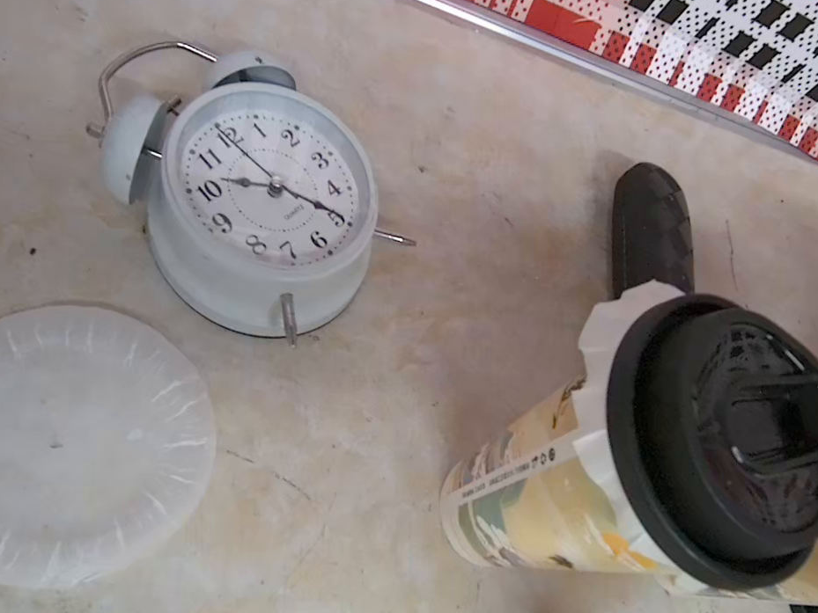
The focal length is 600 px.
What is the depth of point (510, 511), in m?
0.25
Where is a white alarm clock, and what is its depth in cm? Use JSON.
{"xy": [244, 165], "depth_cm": 29.5}
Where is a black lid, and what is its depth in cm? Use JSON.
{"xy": [725, 404], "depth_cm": 17.7}
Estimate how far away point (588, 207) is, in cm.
44.9
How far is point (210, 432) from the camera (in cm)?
28.6
